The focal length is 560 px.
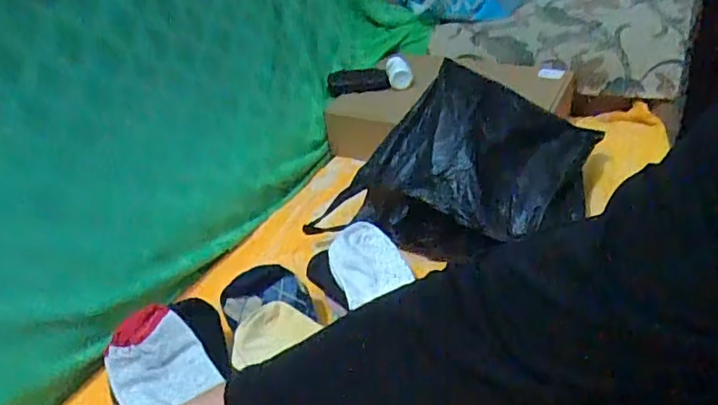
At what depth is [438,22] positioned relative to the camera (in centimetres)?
116.9

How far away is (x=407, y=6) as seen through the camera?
115.2 cm

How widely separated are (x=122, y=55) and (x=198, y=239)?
24.4 centimetres

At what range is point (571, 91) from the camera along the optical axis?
1.004 m

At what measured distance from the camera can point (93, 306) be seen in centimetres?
62.5

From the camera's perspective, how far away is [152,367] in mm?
555

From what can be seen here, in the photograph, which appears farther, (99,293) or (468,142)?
(468,142)

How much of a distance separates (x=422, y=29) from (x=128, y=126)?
0.675 meters

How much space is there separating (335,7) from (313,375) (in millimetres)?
715

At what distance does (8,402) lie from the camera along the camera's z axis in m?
0.557

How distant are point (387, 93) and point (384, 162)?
0.316 m

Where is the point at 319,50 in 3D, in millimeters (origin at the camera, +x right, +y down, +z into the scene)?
(-72, -282, 1052)

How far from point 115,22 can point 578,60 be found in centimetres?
77.1

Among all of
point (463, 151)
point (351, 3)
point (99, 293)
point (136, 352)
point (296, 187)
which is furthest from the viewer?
point (351, 3)

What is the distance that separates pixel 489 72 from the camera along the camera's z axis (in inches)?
40.63

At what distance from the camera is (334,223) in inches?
30.42

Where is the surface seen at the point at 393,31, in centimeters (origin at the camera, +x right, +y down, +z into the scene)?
(7.2, -34.9, 115.0)

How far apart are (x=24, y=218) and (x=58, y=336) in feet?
0.410

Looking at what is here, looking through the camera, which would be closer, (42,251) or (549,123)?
(42,251)

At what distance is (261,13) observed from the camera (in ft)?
2.908

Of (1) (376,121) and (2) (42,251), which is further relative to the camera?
(1) (376,121)

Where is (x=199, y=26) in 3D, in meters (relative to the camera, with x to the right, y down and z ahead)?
(-0.229, -0.253, 0.822)

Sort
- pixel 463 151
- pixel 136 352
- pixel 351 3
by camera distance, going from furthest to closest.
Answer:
pixel 351 3
pixel 463 151
pixel 136 352
